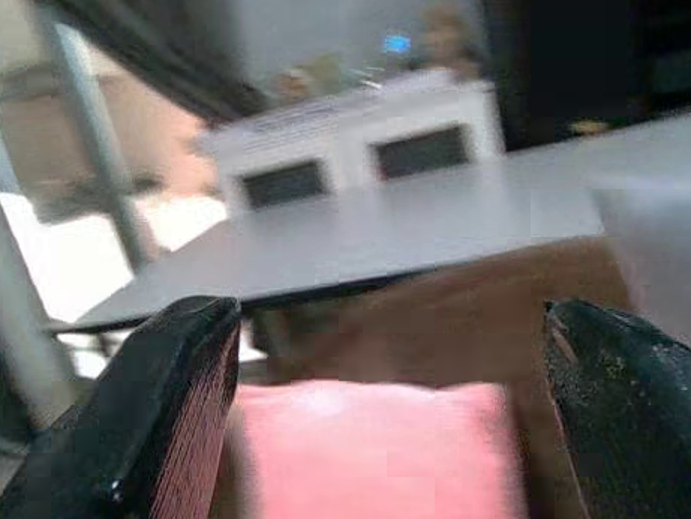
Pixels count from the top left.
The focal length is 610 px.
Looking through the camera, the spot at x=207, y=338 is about 8.1 cm away.
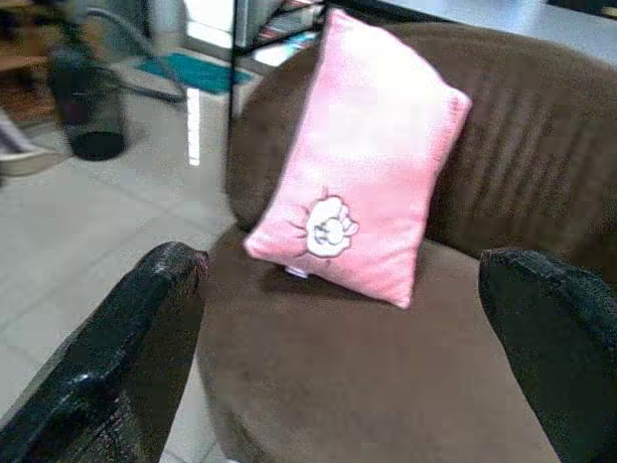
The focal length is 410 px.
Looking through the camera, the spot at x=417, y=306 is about 64.8 cm away.
